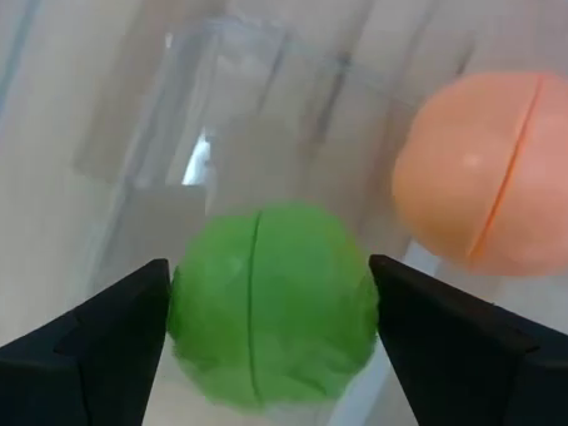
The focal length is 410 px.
Keeping the peach-coloured ball @ (x=503, y=173) visible while masking the round green fruit @ (x=272, y=303), from which side of the image should a card slide in: right or left?
Answer: left
Using column numbers that increase to the right, is the column of the round green fruit @ (x=272, y=303) the bigger number compared with the peach-coloured ball @ (x=503, y=173)?
Answer: no
Once the picture is rotated 180 degrees, which would have the smaller top-origin y pixel value, the peach-coloured ball @ (x=503, y=173) or the round green fruit @ (x=272, y=303)?
Answer: the round green fruit
